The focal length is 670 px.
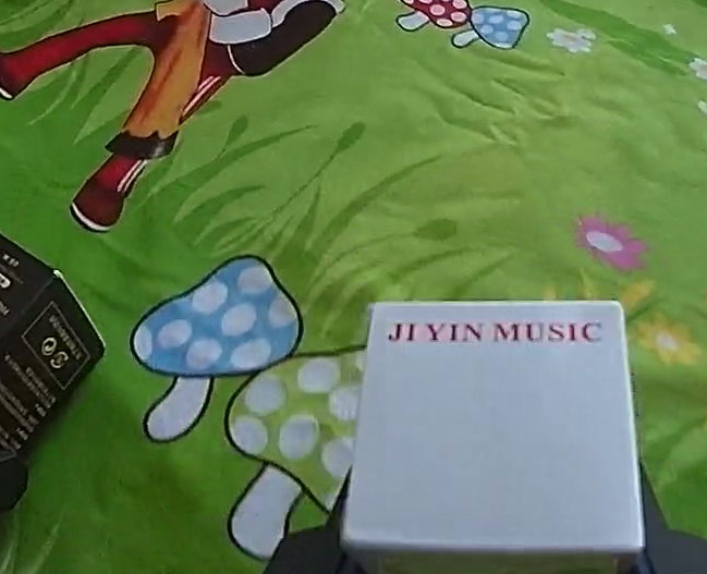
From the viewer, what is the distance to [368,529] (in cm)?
8.2

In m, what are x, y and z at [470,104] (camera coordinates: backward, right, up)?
(-0.249, 0.043, 0.071)

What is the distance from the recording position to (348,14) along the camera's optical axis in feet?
0.958

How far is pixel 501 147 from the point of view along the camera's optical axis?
234 millimetres

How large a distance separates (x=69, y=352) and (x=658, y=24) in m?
0.277

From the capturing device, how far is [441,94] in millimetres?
254

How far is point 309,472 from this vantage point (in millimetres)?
175

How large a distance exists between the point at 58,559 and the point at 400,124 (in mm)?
189

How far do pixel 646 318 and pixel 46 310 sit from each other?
0.573 ft

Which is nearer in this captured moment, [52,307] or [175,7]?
[52,307]

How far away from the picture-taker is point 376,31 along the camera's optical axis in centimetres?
28.1

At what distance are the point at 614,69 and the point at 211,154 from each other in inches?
6.58

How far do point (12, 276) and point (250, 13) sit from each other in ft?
0.574

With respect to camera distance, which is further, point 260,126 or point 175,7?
point 175,7

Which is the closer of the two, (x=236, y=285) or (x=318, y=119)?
(x=236, y=285)

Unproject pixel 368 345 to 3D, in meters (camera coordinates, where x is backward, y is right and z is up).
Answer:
(-0.099, 0.002, -0.009)

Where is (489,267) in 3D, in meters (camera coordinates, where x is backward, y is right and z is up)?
(-0.205, 0.042, 0.006)

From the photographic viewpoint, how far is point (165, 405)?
0.192 meters

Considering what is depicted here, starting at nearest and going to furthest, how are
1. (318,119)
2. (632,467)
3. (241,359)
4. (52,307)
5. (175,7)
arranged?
(632,467), (52,307), (241,359), (318,119), (175,7)

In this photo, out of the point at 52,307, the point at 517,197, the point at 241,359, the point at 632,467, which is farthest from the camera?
the point at 517,197

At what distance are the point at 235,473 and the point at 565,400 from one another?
0.378 feet

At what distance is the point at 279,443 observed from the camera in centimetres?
18.1

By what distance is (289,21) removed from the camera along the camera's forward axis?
0.292 metres
